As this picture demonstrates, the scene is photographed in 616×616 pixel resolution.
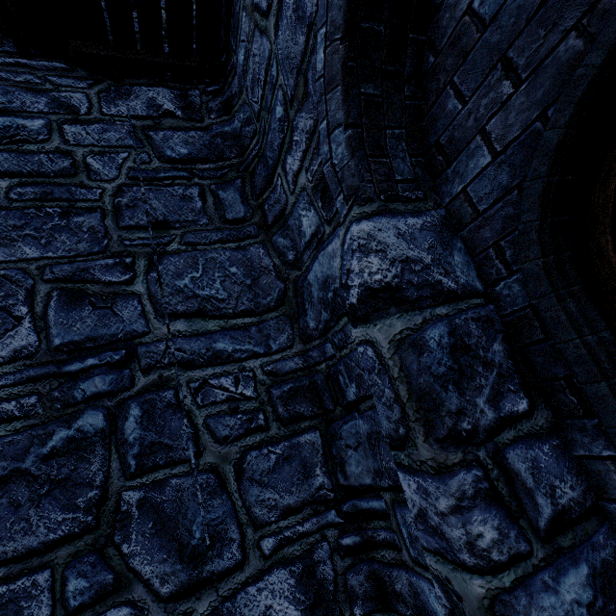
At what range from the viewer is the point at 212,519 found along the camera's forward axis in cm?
229

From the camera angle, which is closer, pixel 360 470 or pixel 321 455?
pixel 360 470

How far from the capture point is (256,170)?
3.39m

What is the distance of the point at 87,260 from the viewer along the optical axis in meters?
2.71

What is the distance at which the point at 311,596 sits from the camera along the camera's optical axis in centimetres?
229

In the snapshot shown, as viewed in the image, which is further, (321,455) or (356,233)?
(321,455)

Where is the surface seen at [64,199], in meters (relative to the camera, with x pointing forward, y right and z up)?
(2.85, -2.26, 1.00)

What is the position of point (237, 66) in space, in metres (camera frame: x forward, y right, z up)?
(3.57, -0.82, 2.79)

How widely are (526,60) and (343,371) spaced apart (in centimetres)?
211

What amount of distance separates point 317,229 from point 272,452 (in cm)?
189

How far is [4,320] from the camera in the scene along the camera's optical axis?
2354 millimetres

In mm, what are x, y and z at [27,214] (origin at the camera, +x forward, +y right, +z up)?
(2703, -2462, 824)

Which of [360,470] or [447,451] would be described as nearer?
[447,451]

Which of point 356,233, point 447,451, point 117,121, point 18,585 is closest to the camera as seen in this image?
point 447,451

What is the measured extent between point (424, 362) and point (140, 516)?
223 centimetres

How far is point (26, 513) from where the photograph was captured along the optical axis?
6.55ft

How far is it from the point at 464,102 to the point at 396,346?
141 centimetres

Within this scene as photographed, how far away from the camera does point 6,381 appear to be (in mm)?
2219

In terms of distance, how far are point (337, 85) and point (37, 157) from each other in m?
2.98

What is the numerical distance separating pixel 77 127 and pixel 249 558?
14.1ft

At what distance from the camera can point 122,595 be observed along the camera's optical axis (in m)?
1.99

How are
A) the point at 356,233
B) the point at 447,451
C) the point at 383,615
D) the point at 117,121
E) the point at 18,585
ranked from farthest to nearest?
1. the point at 117,121
2. the point at 383,615
3. the point at 18,585
4. the point at 356,233
5. the point at 447,451

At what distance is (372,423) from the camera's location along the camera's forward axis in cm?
225
